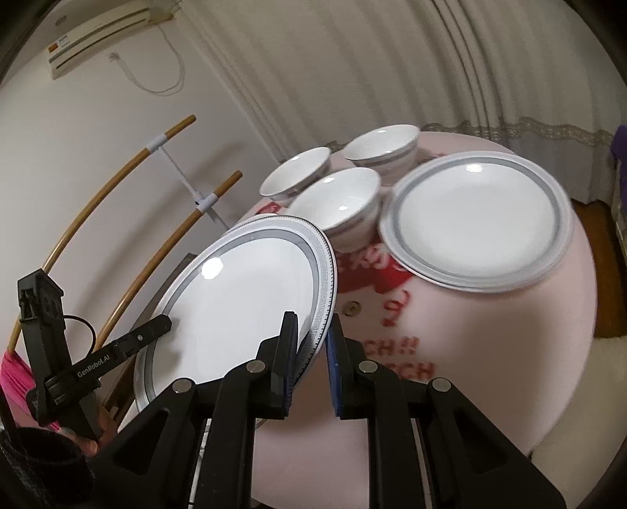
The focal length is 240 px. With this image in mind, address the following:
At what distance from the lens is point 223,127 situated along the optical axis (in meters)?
1.491

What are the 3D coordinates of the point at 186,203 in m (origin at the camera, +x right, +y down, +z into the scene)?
(-0.806, -0.357, 1.403)

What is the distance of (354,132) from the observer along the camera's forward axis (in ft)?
4.118

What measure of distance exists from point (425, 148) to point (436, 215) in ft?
0.658

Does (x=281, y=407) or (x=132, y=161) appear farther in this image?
(x=132, y=161)

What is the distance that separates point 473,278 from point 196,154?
1.711 meters

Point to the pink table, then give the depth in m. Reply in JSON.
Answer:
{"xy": [451, 352], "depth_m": 0.146}

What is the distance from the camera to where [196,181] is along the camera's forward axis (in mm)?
1461

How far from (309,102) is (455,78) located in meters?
0.840

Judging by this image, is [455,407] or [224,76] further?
[224,76]

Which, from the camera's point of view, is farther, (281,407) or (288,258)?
(288,258)

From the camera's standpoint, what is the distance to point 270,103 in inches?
51.94

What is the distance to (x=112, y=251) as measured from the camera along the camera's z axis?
108.9 centimetres

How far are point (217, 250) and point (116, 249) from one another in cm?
139.9

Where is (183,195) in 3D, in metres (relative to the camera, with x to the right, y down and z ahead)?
(-0.818, -0.406, 1.378)

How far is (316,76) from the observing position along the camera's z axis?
1032 mm

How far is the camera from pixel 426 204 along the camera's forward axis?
0.812 feet

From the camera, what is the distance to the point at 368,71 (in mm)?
876
